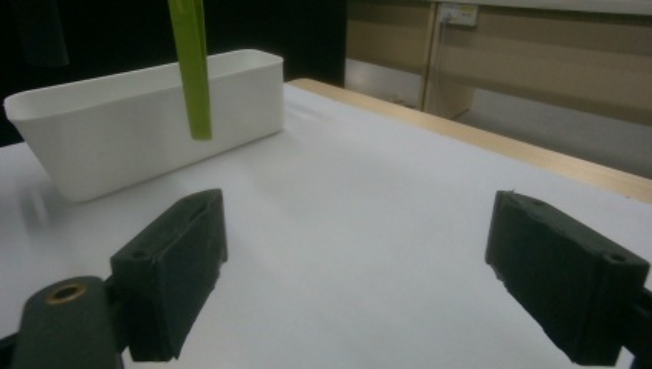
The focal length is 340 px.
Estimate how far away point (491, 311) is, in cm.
22.5
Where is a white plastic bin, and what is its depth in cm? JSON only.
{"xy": [139, 123], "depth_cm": 33.4}
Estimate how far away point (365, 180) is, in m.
0.361
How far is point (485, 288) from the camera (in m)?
0.241
